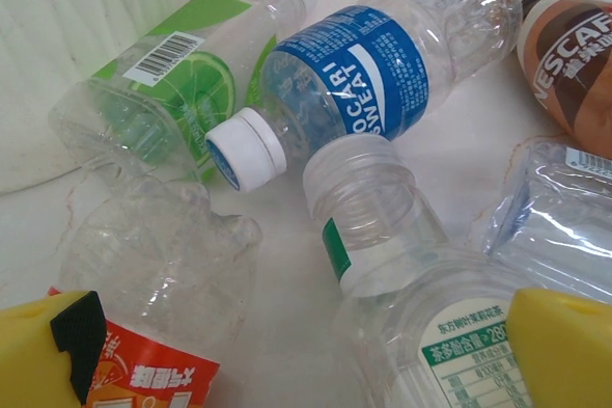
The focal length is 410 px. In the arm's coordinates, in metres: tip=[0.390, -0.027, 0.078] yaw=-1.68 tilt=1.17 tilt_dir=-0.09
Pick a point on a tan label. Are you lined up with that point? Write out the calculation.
Tan label: pixel (574, 60)
Spot straight below the gripper: (313, 379)
Gap right in the image ≈ 0.117 m
Gap up in the image ≈ 0.111 m
Image right, in the arm's axes = (cos(yaw), sin(yaw)) = (cos(-1.68), sin(-1.68)) = (-0.109, -0.994)
Image up, in the arm's axes = (-sin(yaw), cos(yaw)) = (0.994, -0.109)
Move = gap right × image right + gap up × image up = 0.117 × (-0.109, -0.994) + 0.111 × (0.994, -0.109) = (0.098, -0.128) m
Goal = tip + move = (0.390, -0.027) + (0.098, -0.128) = (0.488, -0.155) m
Distance to move = √(0.098² + (-0.128)²) = 0.161 m
Lined up (within 0.02 m)? 0.161 ≥ 0.02, so no
